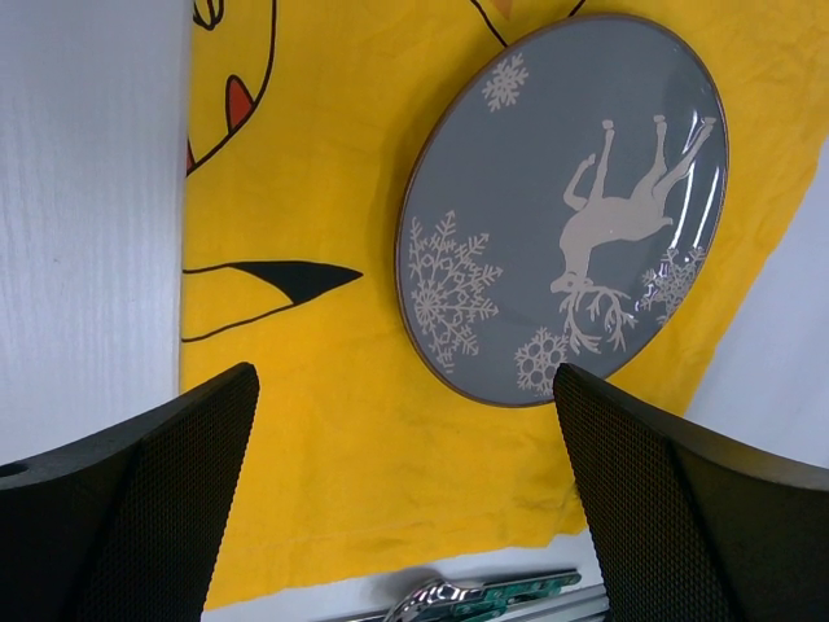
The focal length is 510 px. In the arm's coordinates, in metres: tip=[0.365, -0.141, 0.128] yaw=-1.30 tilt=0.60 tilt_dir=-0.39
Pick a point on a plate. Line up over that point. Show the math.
Plate: at (560, 217)
Where the gripper would land: (317, 267)
Error right in the picture ≈ 0.135 m
Error up in the picture ≈ 0.014 m
Picture right, in the arm's axes = (cos(yaw), sin(yaw)) = (cos(-1.30), sin(-1.30)) = (0.267, -0.964)
Picture up, in the arm's axes = (-sin(yaw), cos(yaw)) = (0.964, 0.267)
Move = error right × picture right + error up × picture up = 0.135 × (0.267, -0.964) + 0.014 × (0.964, 0.267) = (0.050, -0.126) m
New position = tip + move = (0.365, -0.141) + (0.050, -0.126) = (0.415, -0.267) m
Distance to move = √(0.050² + (-0.126)²) = 0.136 m
Lined up before moving (within 0.02 m)? 0.136 ≥ 0.02, so no
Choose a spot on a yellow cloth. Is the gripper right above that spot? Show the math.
Yellow cloth: at (376, 472)
Where the gripper would land: (317, 267)
Error right in the picture ≈ 0.027 m
Error up in the picture ≈ -0.137 m
Picture right, in the arm's axes = (cos(yaw), sin(yaw)) = (cos(-1.30), sin(-1.30)) = (0.267, -0.964)
Picture up, in the arm's axes = (-sin(yaw), cos(yaw)) = (0.964, 0.267)
Move = error right × picture right + error up × picture up = 0.027 × (0.267, -0.964) + (-0.137) × (0.964, 0.267) = (-0.125, -0.063) m
New position = tip + move = (0.365, -0.141) + (-0.125, -0.063) = (0.240, -0.204) m
Distance to move = √((-0.125)² + (-0.063)²) = 0.140 m
Lined up (within 0.02 m)? 0.140 ≥ 0.02, so no
